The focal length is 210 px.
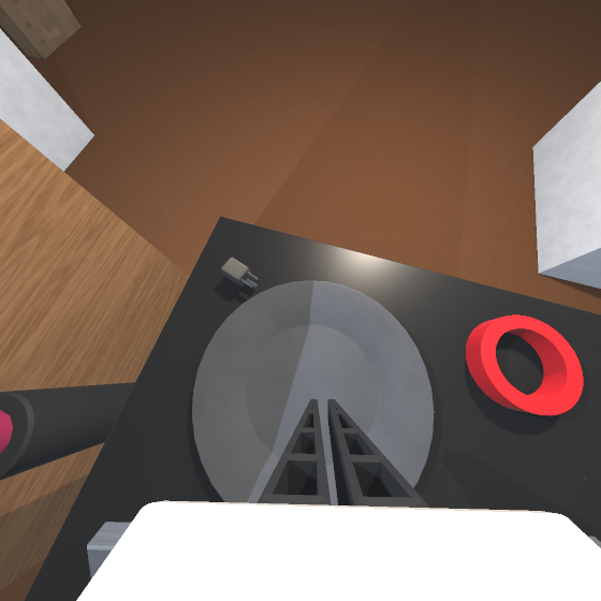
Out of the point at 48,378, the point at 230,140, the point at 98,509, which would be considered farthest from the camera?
the point at 230,140

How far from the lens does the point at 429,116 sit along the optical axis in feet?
4.321

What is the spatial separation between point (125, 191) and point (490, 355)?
1612mm

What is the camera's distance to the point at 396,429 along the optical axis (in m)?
0.232

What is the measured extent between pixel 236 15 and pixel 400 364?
282.6cm

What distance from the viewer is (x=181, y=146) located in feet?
4.105

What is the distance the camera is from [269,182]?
3.808 feet

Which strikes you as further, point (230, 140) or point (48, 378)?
point (230, 140)

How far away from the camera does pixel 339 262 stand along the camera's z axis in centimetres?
30.7

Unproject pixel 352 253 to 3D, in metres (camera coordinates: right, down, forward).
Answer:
(0.076, -0.068, 0.311)

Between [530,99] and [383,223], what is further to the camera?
[530,99]

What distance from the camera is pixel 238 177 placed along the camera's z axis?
1174 millimetres

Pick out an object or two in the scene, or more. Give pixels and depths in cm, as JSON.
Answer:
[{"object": "plug", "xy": [238, 273], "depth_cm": 27.3}, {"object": "plate", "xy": [301, 365], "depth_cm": 25.9}]

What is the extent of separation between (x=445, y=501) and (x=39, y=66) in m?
3.021

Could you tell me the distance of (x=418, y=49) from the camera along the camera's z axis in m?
1.536

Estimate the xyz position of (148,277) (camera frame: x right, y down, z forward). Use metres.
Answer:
(-0.434, -0.066, 0.610)

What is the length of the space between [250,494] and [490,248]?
1.338 metres

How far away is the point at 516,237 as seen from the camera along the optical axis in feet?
3.422
